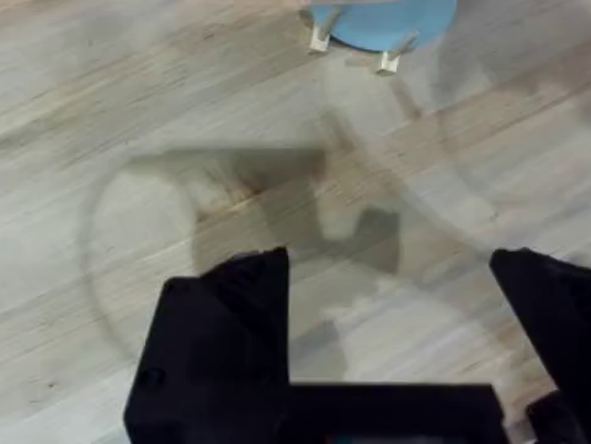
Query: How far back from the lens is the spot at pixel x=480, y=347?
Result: Roughly 18.1 inches
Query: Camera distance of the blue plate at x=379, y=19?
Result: Roughly 14.8 inches
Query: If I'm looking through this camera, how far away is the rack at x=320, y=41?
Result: Roughly 15.9 inches
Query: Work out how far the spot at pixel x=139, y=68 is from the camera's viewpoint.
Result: Roughly 15.5 inches
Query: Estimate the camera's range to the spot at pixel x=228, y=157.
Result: Roughly 16.2 inches
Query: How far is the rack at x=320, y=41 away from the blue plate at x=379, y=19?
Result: Roughly 2.2 inches
